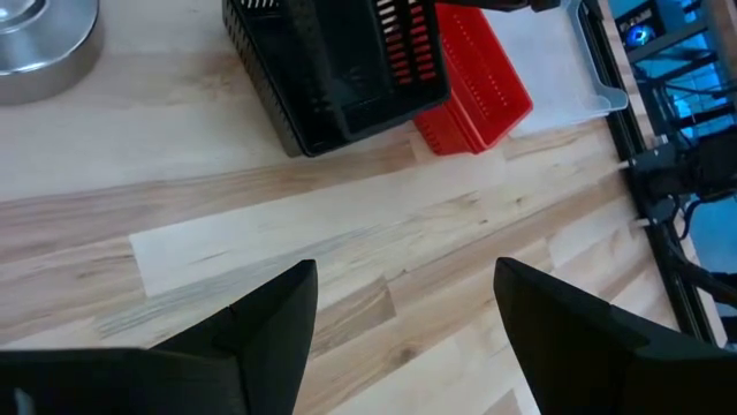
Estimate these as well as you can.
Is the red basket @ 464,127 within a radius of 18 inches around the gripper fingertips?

Yes

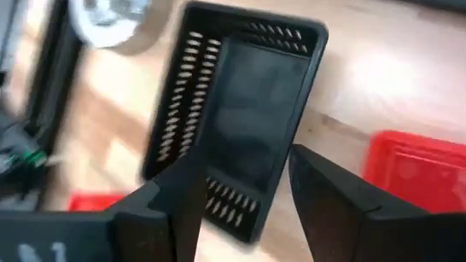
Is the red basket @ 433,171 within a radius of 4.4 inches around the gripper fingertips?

No

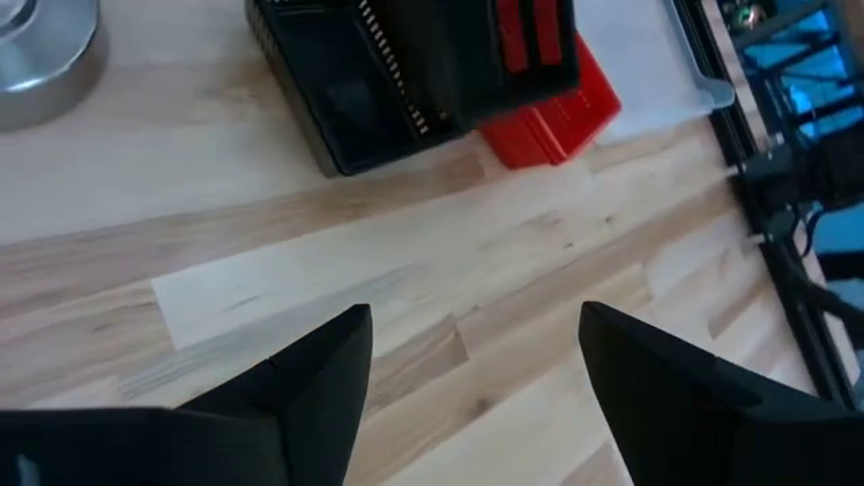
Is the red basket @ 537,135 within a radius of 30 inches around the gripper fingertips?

Yes

